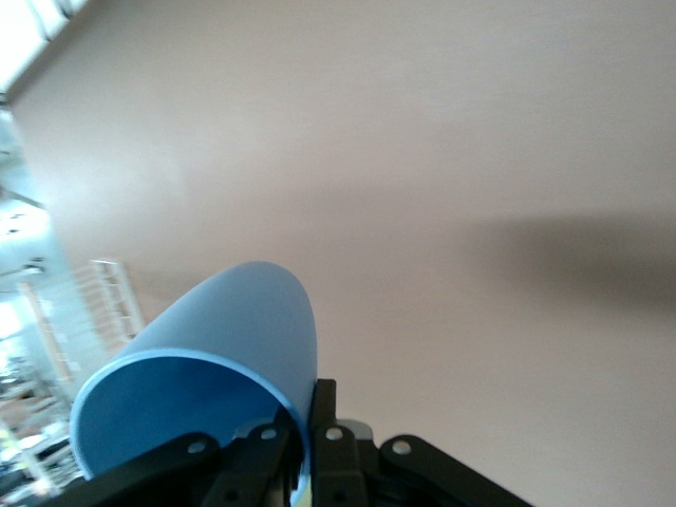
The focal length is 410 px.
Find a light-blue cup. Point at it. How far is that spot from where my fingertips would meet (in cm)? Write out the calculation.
Where the fingertips would meet: at (313, 403), depth ~ 16.4 cm
Light-blue cup: at (155, 386), depth ~ 17.2 cm
Forward = object depth - fingertip depth = 17.2 - 16.4 = 0.8 cm
Right of the fingertips ~ -6.7 cm
Down from the fingertips ~ -0.4 cm
Total distance = sqrt(forward**2 + right**2 + down**2) = sqrt(0.8**2 + (-6.7)**2 + (-0.4)**2) = 6.8 cm
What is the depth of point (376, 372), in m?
0.520
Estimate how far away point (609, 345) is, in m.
0.332
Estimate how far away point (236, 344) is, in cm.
12.3
